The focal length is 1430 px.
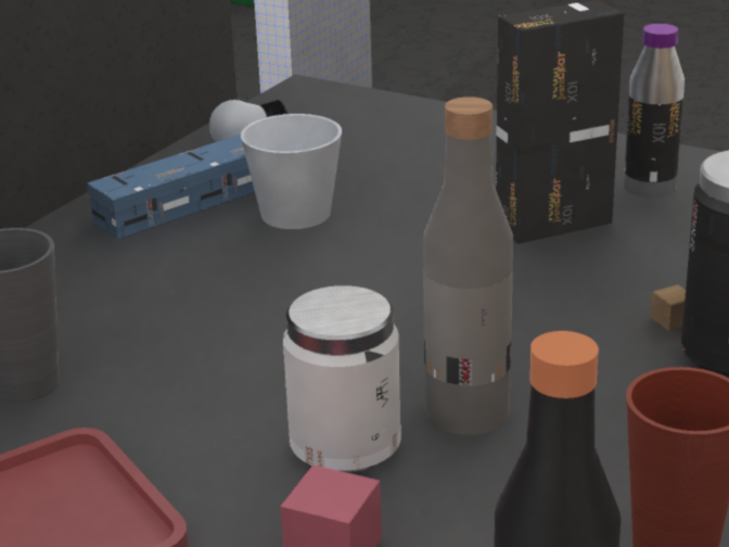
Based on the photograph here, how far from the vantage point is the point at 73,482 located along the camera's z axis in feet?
3.111

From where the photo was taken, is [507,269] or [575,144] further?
[575,144]

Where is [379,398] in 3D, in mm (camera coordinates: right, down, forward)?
(10, 82, 930)

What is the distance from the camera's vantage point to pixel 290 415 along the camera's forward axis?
37.60 inches

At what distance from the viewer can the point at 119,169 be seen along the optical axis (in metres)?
1.553

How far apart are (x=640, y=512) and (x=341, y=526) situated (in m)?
0.175

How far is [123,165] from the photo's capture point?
1.556m

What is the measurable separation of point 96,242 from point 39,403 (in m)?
0.261

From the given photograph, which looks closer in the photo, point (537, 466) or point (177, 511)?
point (537, 466)

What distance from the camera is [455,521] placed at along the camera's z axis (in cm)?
90.5

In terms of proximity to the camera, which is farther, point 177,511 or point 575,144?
point 575,144

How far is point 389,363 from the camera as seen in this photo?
92.7 cm

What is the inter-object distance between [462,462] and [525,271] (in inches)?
10.98

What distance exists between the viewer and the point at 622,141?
4.714 ft

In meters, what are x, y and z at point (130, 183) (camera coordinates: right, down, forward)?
(-0.210, -0.081, 1.284)

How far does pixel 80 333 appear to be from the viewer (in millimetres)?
1129

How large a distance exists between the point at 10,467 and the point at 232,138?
497mm
